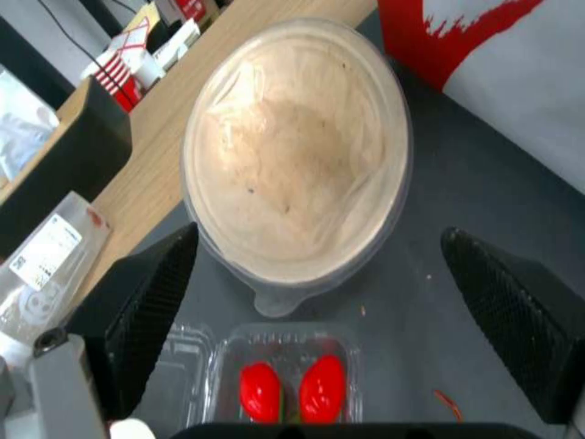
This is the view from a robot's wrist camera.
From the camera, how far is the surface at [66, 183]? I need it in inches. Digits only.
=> 16.9
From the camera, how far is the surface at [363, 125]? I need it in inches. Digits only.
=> 8.4
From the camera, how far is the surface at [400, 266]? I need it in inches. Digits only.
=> 8.2
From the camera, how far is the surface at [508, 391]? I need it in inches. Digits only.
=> 6.2
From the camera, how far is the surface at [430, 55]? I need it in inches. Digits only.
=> 8.7
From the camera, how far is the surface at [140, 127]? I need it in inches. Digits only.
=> 19.6
